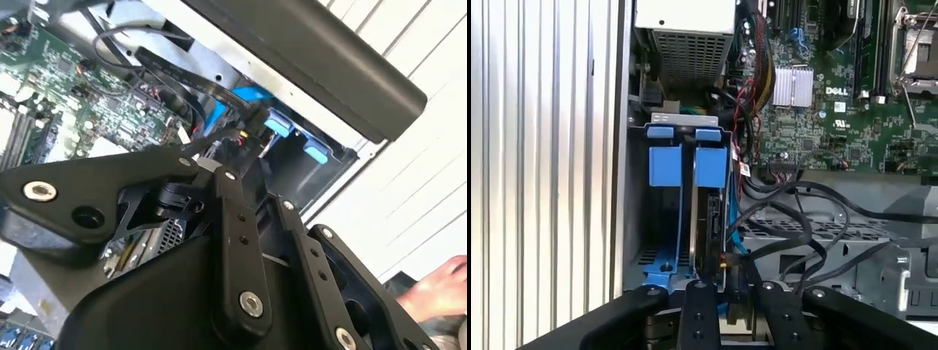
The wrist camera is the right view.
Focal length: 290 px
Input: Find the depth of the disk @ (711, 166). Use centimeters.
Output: Approximately 19.3 centimeters
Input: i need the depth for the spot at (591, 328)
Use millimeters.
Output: Approximately 83 millimeters
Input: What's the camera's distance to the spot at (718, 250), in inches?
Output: Approximately 7.9 inches
